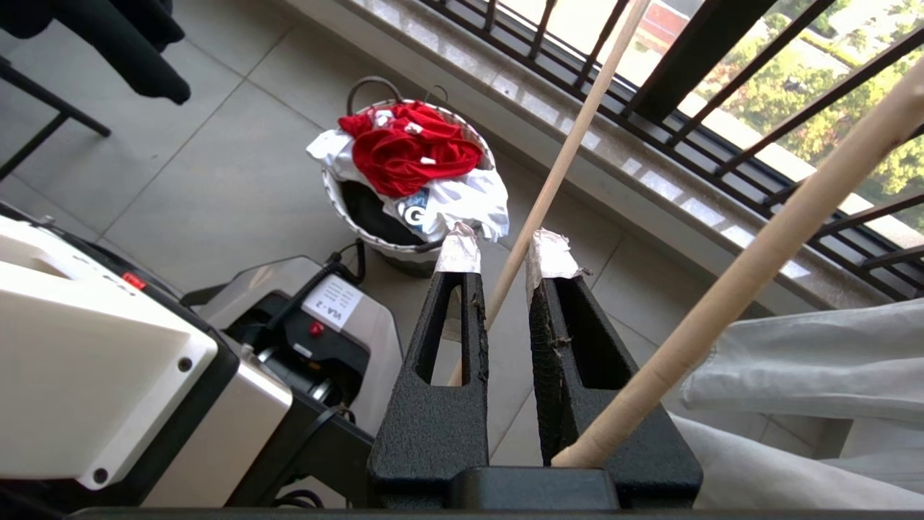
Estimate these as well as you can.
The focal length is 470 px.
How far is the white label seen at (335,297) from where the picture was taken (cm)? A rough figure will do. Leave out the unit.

103

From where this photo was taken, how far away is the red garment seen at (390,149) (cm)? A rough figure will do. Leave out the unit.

94

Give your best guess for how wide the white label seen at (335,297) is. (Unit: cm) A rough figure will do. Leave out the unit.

10

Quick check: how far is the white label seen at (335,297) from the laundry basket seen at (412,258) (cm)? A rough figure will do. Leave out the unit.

19

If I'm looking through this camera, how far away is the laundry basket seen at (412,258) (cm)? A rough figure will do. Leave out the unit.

104

